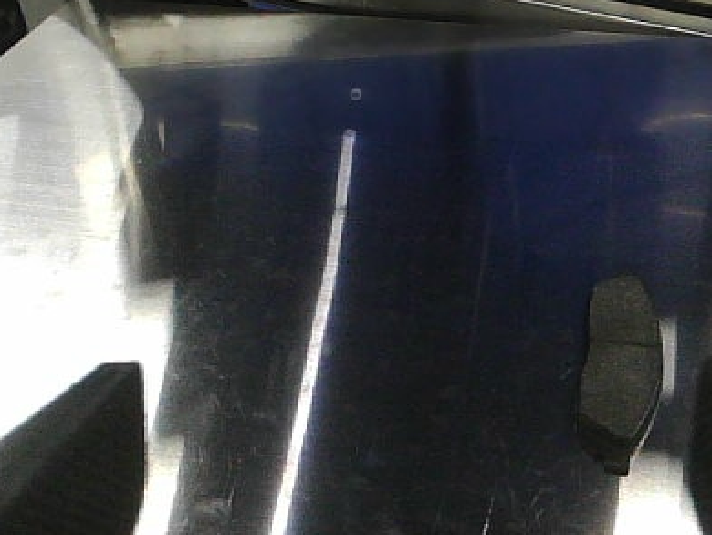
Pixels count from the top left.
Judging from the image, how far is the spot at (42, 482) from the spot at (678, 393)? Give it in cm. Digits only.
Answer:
35.9
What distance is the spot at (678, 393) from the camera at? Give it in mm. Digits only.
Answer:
406
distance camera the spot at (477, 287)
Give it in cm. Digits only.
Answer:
46.9
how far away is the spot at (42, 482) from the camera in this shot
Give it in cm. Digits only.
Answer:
9.5
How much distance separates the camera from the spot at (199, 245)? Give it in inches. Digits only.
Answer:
20.0
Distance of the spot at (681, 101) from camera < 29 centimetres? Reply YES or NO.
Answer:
NO
